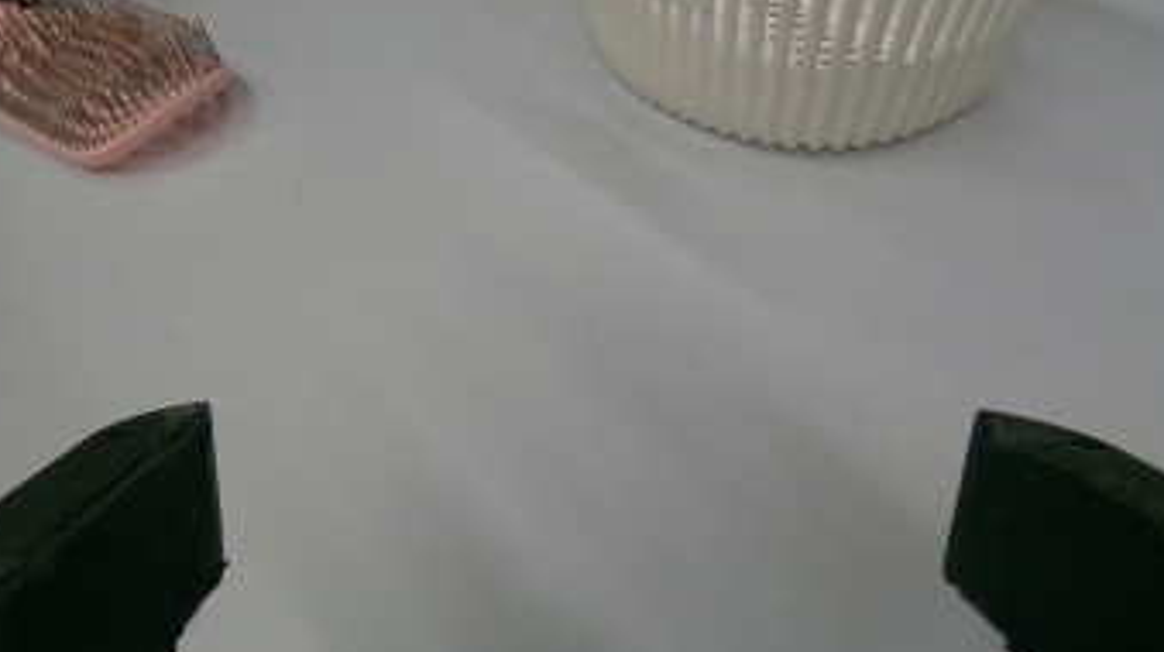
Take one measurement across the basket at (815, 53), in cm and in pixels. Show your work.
Real size ≈ 12.7 cm
Opposite edges: (602, 54), (1007, 54)
Apparent size = 1007 - 602 = 405 px
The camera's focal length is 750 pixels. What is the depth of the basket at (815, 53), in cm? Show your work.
Distance = focal length * real size / apparent size = 750 * 12.7 / 405 = 23.5 cm
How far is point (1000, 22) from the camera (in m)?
0.214
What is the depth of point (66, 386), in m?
0.217
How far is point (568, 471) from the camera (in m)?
0.181
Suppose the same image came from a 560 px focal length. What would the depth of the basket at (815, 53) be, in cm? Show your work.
Distance = focal length * real size / apparent size = 560 * 12.7 / 405 = 17.6 cm
